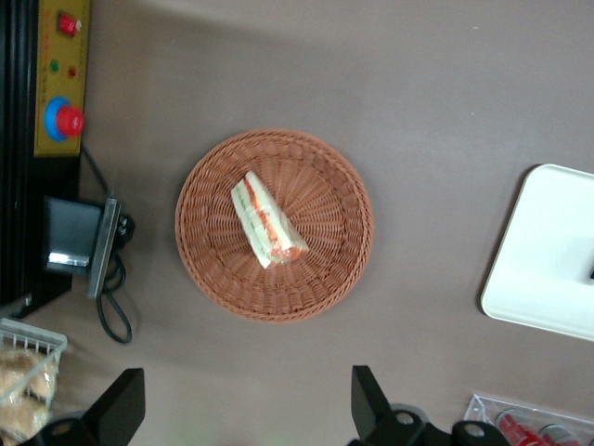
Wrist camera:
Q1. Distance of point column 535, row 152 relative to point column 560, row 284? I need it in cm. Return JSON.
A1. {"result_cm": 22.8}

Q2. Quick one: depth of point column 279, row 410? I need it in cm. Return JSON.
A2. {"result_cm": 66.4}

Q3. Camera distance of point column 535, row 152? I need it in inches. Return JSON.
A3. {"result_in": 21.9}

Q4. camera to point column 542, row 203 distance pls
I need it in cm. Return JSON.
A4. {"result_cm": 57.0}

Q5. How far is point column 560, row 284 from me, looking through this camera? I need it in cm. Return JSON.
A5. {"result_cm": 60.0}

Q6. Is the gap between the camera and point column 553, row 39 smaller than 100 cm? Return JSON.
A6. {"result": true}

